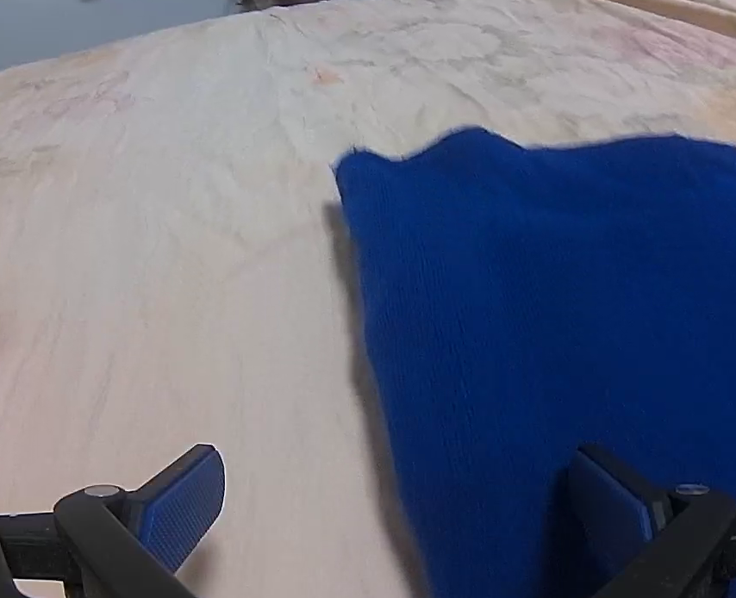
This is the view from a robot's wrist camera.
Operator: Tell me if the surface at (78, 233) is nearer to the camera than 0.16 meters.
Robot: No.
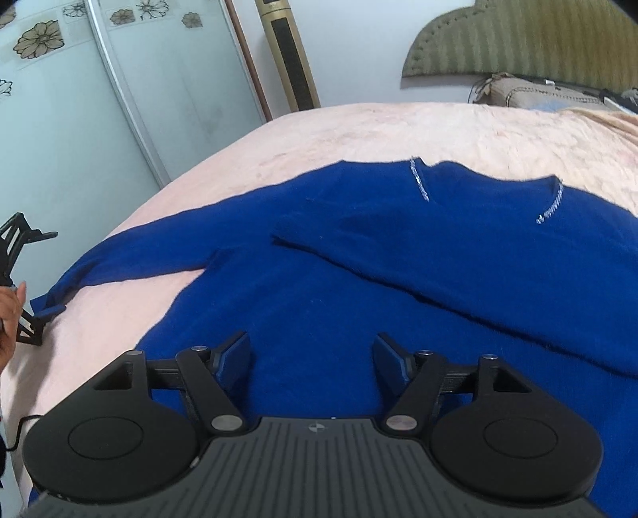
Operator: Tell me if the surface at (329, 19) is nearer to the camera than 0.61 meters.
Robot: No.
